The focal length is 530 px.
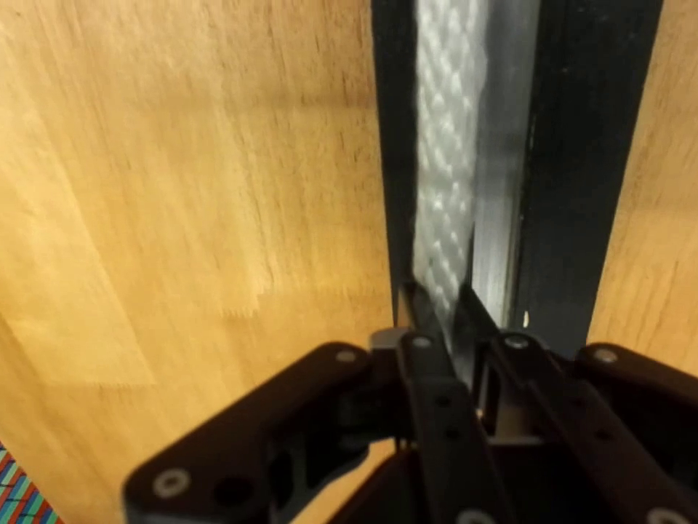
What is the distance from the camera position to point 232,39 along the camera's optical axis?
0.640 feet

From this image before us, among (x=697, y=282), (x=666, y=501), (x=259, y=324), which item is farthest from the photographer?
(x=259, y=324)

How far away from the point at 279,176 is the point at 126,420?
0.223 m

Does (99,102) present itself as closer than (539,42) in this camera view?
No

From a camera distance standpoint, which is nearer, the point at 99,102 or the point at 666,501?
the point at 666,501

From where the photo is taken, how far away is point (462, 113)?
0.130m

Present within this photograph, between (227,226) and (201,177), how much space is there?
0.086 feet

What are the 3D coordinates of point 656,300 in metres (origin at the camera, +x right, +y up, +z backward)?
(0.141, -0.017, -0.245)

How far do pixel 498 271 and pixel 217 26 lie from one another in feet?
0.432

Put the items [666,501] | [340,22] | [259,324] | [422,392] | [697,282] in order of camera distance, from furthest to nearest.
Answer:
1. [259,324]
2. [697,282]
3. [340,22]
4. [422,392]
5. [666,501]

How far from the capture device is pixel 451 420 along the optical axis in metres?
0.092

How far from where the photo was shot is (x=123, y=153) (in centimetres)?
23.0

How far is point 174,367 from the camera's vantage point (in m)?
0.315

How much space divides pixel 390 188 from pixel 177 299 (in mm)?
163

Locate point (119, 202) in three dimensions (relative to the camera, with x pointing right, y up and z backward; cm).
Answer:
(-10.6, 2.7, -24.6)

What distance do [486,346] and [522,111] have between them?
2.45 inches

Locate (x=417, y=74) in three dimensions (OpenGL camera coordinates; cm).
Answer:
(1.7, 4.7, -13.4)

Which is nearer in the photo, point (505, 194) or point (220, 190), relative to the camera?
point (505, 194)

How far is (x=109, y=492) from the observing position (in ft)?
1.370

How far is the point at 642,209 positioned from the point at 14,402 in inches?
15.24

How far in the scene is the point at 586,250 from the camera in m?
0.164

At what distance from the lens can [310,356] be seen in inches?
4.73

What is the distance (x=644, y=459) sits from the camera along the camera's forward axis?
0.265 feet
